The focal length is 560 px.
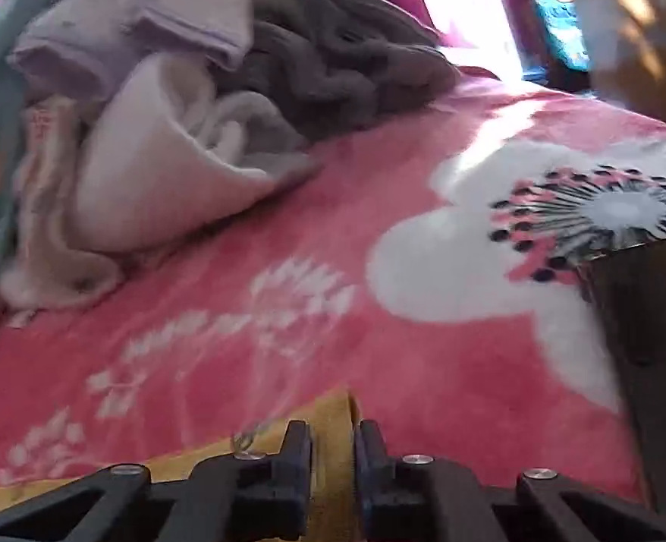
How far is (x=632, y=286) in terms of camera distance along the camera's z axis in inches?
7.26

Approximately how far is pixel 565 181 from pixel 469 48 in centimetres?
160.1

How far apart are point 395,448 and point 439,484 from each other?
0.303 feet

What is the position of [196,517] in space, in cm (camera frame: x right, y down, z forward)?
(-1.9, 3.4, 7.2)

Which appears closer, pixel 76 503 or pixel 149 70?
pixel 76 503

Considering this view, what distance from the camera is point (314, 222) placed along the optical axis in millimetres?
332

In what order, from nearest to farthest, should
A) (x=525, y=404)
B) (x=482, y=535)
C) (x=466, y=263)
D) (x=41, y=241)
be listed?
(x=482, y=535), (x=525, y=404), (x=466, y=263), (x=41, y=241)

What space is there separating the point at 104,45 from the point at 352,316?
0.255m

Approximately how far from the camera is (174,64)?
34.9 cm

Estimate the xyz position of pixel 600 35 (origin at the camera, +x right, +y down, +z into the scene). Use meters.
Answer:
(0.488, -0.438, 0.890)

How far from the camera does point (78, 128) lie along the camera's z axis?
1.215 ft

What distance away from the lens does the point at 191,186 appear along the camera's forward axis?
328mm

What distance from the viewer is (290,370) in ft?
0.753

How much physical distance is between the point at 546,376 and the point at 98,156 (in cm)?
30.4

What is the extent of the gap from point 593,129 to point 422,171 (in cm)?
11.8

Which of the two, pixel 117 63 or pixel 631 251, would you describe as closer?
pixel 631 251

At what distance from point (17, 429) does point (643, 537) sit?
0.320m

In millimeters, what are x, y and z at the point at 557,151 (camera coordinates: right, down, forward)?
(129, -70, 302)

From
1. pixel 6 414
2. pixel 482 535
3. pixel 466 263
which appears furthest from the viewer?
pixel 6 414

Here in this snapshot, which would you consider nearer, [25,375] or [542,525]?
[542,525]

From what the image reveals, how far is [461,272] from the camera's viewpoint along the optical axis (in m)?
0.237

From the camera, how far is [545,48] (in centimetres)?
144.1

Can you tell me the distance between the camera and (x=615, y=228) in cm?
22.0
